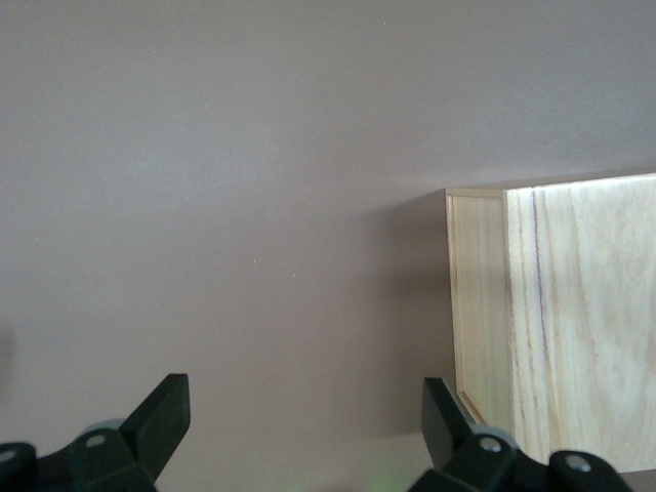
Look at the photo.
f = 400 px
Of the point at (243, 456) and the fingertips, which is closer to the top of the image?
The fingertips are closer to the top edge than the point at (243, 456).
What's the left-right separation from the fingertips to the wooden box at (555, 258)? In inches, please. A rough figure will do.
About 10 in right.
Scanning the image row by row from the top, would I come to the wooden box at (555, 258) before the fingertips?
Yes.
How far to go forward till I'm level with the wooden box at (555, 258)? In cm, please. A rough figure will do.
26 cm or so.
